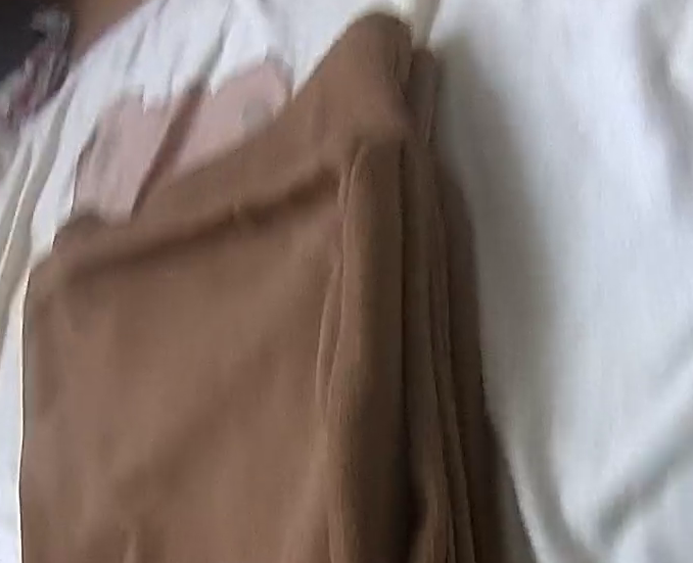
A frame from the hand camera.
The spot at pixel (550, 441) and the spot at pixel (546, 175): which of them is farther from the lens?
spot at pixel (546, 175)
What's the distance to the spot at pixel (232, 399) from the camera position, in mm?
284
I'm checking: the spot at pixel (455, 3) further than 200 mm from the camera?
yes
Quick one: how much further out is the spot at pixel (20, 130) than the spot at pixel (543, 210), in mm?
430
